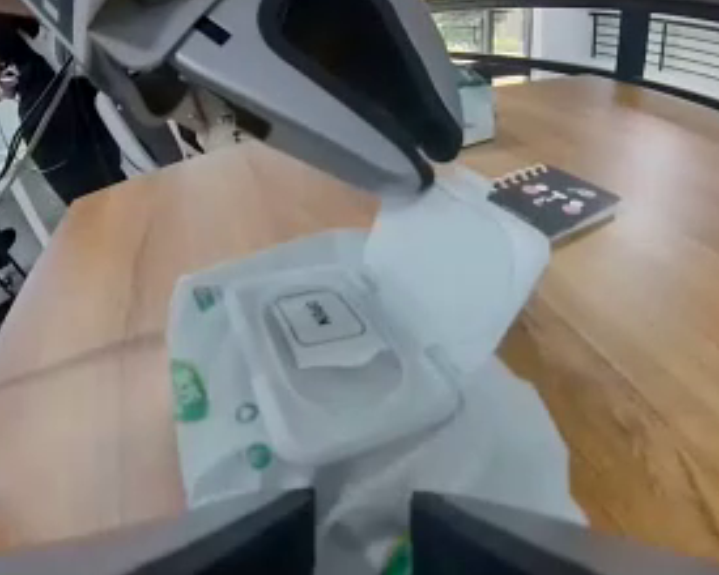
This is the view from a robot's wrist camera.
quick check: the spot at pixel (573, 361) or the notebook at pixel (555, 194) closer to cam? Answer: The spot at pixel (573, 361).
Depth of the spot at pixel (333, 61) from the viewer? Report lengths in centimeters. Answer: Around 16.1 centimeters.
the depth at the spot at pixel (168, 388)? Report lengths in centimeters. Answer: Around 20.8 centimeters.
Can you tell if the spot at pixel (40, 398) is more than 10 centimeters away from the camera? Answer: Yes.
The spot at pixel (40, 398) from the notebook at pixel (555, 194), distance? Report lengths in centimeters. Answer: Around 39.8 centimeters.
